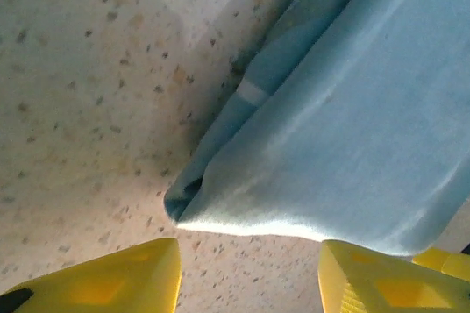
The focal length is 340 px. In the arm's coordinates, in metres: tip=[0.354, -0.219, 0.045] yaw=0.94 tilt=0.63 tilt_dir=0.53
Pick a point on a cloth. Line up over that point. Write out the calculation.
Cloth: pixel (378, 101)
Spot straight below the gripper: (219, 214)
Offset right in the picture ≈ 0.065 m
Offset up in the picture ≈ 0.016 m
Picture right, in the arm's axes = (cos(yaw), sin(yaw)) = (cos(0.94), sin(0.94)) = (0.590, 0.808)
Picture up, in the arm's axes = (-sin(yaw), cos(yaw)) = (-0.808, 0.590)
Move = offset right × picture right + offset up × picture up = 0.065 × (0.590, 0.808) + 0.016 × (-0.808, 0.590) = (0.025, 0.062) m
Target = tip + move = (0.354, -0.219) + (0.025, 0.062) = (0.379, -0.157) m
Distance to move = √(0.025² + 0.062²) = 0.067 m
Lined up before moving (within 0.02 m)? 0.067 ≥ 0.02, so no
